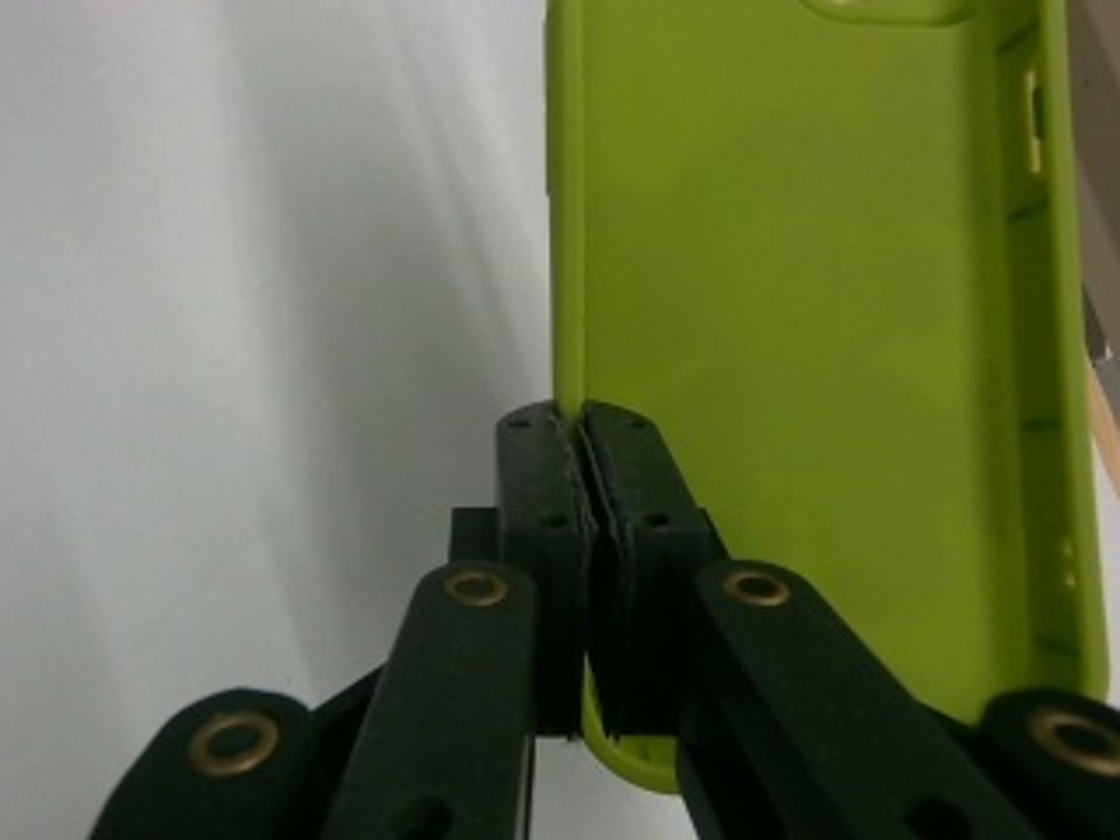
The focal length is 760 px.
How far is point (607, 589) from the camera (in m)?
0.079
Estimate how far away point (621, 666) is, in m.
0.076
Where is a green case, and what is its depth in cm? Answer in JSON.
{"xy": [817, 190], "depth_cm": 10.3}
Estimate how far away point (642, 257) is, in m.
0.102
